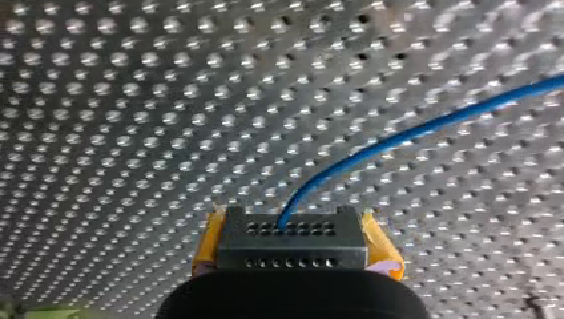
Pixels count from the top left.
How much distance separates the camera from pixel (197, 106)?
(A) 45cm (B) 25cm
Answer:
(B)
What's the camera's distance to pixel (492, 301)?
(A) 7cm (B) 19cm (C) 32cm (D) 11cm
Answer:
(C)
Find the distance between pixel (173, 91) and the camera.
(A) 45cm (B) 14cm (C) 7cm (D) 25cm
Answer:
(D)
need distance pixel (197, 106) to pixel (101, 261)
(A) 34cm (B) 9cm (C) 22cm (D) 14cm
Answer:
(C)
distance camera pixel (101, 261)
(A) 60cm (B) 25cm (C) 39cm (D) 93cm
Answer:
(C)
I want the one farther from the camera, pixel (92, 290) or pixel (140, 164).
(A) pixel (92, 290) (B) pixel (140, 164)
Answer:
(A)
